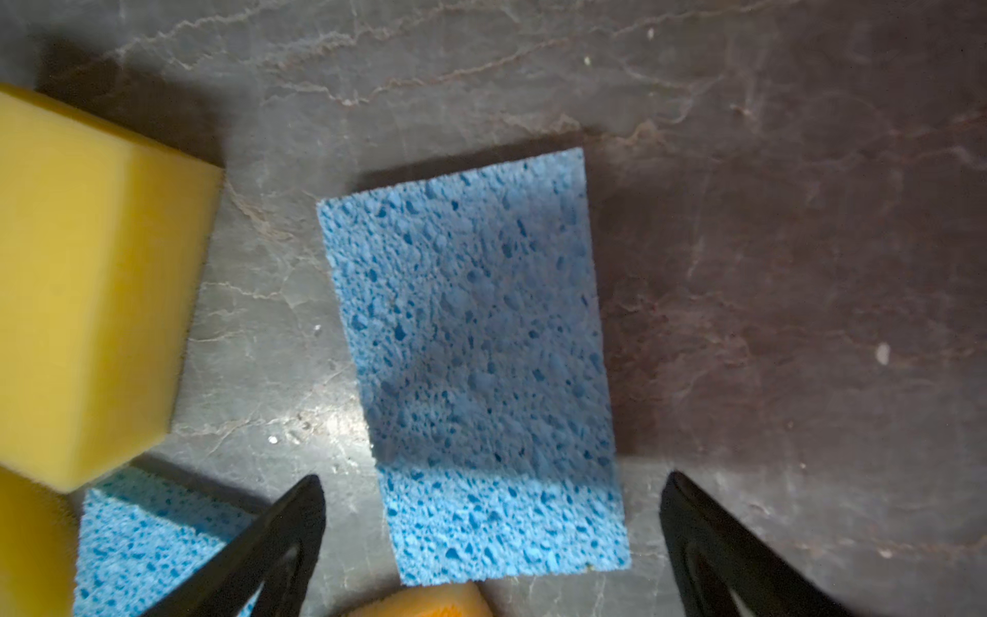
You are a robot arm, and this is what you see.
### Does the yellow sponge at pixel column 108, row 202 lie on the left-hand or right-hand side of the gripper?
left

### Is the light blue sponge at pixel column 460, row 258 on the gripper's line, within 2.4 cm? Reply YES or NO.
NO

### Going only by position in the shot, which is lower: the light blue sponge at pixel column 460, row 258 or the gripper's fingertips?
the gripper's fingertips

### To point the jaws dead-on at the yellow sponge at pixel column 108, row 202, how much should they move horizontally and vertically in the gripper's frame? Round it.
10 cm left, then 7 cm up

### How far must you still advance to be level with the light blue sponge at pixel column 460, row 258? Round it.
approx. 3 cm

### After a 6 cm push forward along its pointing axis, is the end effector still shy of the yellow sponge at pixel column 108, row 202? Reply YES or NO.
NO

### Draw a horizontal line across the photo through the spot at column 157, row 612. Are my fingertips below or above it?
above

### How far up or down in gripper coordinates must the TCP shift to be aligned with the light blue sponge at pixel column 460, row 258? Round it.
5 cm up

